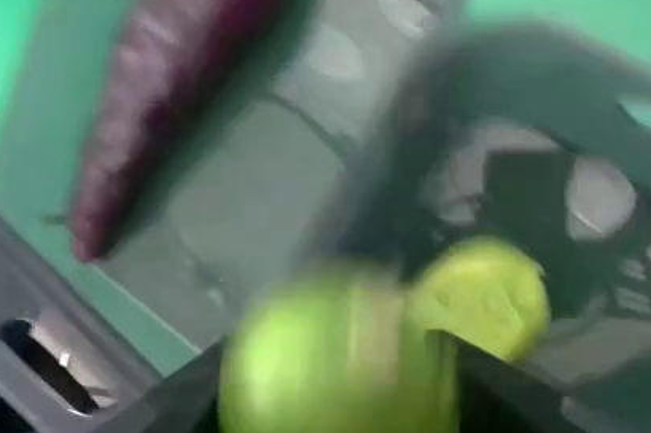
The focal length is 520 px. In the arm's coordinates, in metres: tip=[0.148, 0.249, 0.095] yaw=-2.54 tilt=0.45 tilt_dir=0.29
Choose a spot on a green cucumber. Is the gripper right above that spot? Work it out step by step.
Green cucumber: pixel (343, 405)
Where the gripper would land: (350, 349)
Error right in the image ~ 0.010 m
Error up in the image ~ 0.005 m (measured parallel to the ground, though from here the point appears below the landing spot)
Image right, in the arm's axes = (cos(yaw), sin(yaw)) = (cos(-2.54), sin(-2.54)) = (-0.824, -0.566)
Image up, in the arm's axes = (-sin(yaw), cos(yaw)) = (0.566, -0.824)
Move = error right * image right + error up * image up = 0.010 * (-0.824, -0.566) + 0.005 * (0.566, -0.824) = (-0.005, -0.010) m
Goal = tip + move = (0.148, 0.249) + (-0.005, -0.010) = (0.143, 0.239) m
Distance to move = sqrt((-0.005)**2 + (-0.010)**2) = 0.011 m
Lined up (within 0.02 m)? 0.011 < 0.02, so yes
